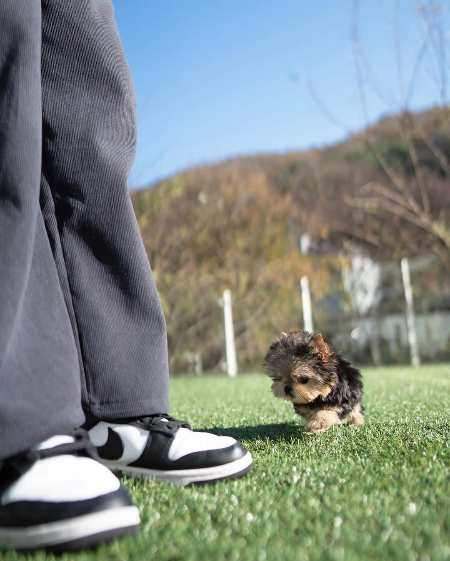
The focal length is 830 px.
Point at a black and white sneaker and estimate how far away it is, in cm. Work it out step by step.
Location: (169, 450)
Opposite edges: (89, 436), (251, 464)
Size in the image = √((251 - 89)² + (464 - 436)²) = 164 px
Actual size ≈ 20.5 cm
Depth = focal length · actual size / size in the image = 830 · 20.5 / 164 = 103.8 cm
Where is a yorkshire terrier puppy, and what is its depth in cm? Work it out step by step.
Location: (315, 380)
Opposite edges: (276, 339), (358, 425)
Size in the image = √((358 - 276)² + (425 - 339)²) = 119 px
Actual size ≈ 19.8 cm
Depth = focal length · actual size / size in the image = 830 · 19.8 / 119 = 138.1 cm
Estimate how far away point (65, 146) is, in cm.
104.3
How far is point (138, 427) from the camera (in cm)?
104.1
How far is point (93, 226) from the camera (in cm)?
104.1
